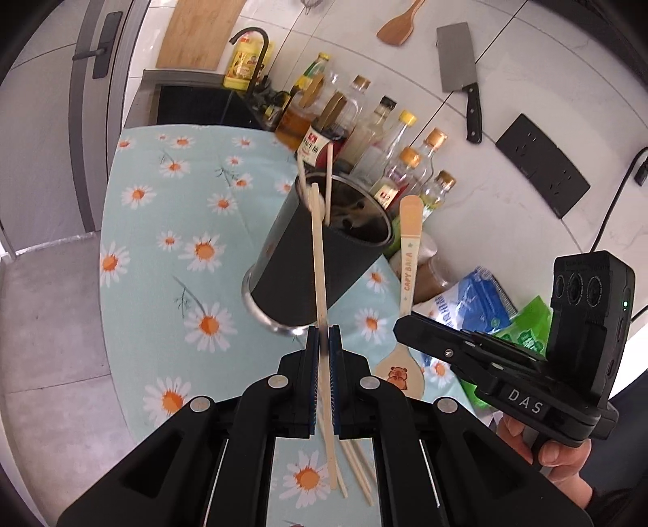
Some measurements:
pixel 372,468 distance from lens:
23.4 cm
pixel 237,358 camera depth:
25.3 cm
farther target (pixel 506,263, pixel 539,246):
pixel 506,263
